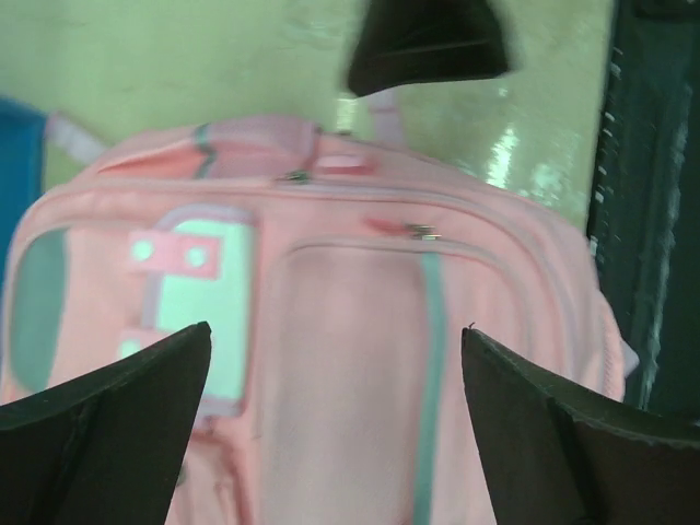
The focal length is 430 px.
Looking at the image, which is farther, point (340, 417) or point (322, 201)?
point (322, 201)

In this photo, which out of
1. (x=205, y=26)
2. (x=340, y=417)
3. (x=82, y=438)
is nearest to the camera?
(x=82, y=438)

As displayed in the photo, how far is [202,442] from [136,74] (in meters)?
0.351

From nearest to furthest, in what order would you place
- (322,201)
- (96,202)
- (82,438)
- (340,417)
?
(82,438) < (340,417) < (322,201) < (96,202)

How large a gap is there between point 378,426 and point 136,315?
0.161 metres

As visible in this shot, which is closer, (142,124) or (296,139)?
(296,139)

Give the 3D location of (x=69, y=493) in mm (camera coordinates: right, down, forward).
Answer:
(-51, 40, 75)

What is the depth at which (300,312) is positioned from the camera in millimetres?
227

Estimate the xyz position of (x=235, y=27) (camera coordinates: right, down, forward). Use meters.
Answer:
(-0.115, -0.225, 0.400)

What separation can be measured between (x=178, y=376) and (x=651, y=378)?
0.402m

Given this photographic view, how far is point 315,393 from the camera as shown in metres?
0.221

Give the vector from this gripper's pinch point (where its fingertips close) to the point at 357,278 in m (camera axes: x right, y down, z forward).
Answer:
(0.008, -0.018, 0.075)

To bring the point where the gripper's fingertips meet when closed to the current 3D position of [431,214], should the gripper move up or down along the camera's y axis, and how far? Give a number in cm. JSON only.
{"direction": "up", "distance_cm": 5.3}

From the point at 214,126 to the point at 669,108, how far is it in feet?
1.261

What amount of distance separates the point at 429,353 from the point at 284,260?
0.090m

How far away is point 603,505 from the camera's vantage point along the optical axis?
0.208 feet

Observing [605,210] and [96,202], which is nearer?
[96,202]

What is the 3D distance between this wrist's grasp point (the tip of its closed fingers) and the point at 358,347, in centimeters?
7.5

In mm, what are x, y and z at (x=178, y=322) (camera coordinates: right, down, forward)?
(-105, 33, 249)

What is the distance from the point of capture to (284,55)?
39.7 cm

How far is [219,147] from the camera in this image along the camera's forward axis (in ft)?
1.028

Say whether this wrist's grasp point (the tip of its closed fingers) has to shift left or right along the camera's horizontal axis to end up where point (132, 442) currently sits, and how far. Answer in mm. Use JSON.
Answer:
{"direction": "left", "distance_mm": 43}

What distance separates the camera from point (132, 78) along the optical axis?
0.406 metres

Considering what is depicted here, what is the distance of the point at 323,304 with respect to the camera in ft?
0.736

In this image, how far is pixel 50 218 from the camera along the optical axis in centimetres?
28.1

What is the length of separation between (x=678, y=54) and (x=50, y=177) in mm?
589

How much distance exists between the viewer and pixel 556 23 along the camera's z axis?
1.248 ft
